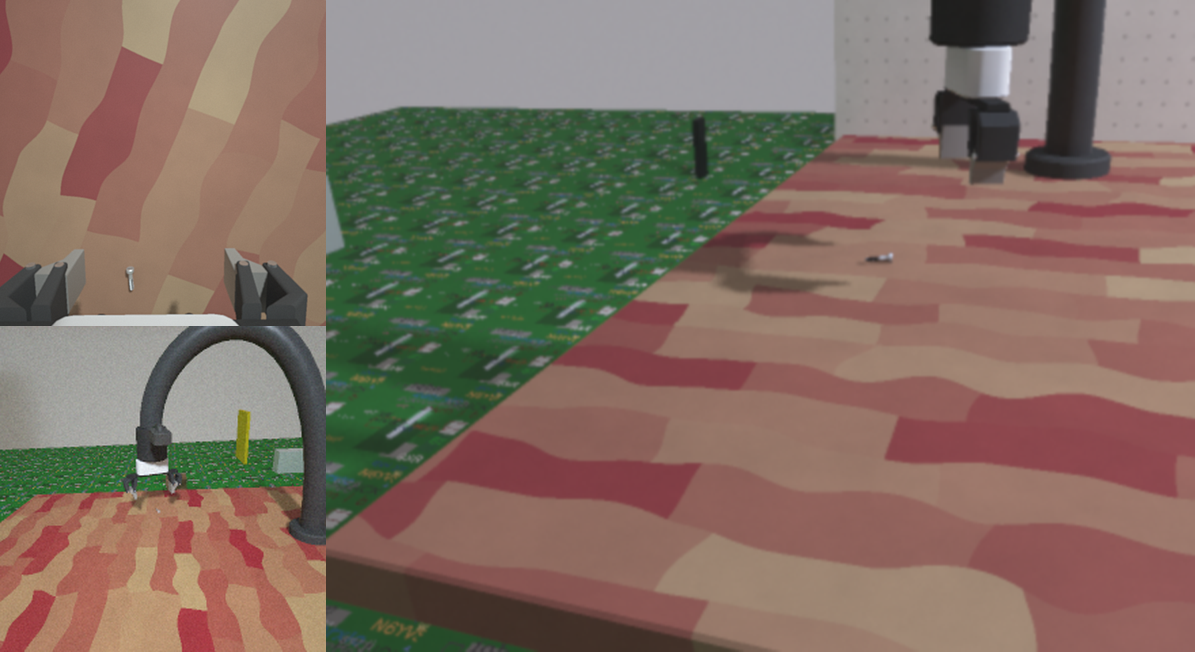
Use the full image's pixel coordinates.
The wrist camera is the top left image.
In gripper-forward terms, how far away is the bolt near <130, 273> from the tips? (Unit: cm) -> 7.3
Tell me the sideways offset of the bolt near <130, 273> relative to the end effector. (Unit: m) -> left 0.028
